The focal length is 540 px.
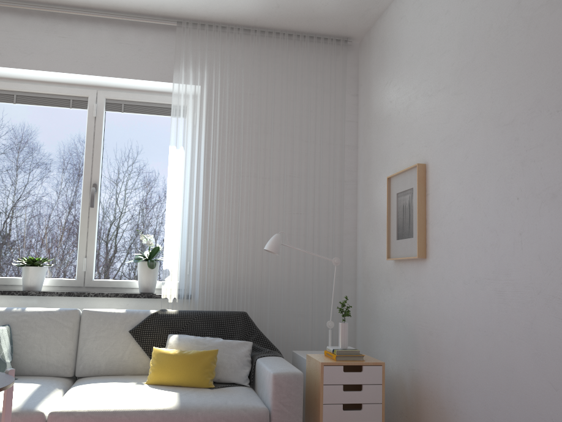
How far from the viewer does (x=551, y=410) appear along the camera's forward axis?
1961mm

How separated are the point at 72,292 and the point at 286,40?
7.69 feet

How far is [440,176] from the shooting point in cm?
286

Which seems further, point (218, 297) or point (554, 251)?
point (218, 297)

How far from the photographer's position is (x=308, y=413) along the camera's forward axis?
2.98 meters

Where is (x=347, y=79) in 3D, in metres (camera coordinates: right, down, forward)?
(0.51, -1.01, 4.20)

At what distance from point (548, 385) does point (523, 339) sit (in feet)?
0.66

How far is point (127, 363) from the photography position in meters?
3.24

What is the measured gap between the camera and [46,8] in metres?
3.72

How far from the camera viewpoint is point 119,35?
3878 millimetres

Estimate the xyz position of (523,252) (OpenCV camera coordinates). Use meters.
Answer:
(0.96, 0.17, 2.17)

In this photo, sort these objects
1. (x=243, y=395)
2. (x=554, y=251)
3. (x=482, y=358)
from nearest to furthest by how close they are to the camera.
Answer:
(x=554, y=251), (x=482, y=358), (x=243, y=395)

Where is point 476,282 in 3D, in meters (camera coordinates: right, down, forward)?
(0.89, 0.32, 2.48)

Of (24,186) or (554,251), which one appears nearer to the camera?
(554,251)

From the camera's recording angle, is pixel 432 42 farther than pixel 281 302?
No

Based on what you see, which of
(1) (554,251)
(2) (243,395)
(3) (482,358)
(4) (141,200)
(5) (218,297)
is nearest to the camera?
(1) (554,251)

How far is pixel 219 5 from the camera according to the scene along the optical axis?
373cm

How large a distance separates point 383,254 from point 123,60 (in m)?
2.27

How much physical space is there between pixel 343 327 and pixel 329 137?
1.59 meters

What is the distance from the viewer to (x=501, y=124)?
2355 mm

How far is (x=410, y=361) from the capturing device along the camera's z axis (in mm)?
3088

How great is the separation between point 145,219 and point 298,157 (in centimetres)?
122

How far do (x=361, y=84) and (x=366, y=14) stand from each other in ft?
1.76
